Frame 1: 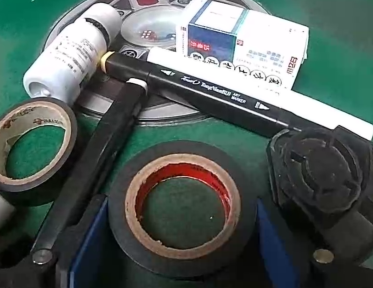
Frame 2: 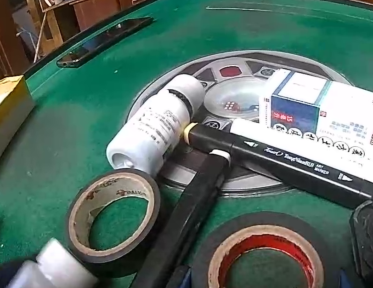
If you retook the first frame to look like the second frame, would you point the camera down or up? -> up
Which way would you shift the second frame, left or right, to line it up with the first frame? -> left
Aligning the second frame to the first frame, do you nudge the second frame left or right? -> left
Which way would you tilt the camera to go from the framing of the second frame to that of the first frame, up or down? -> down
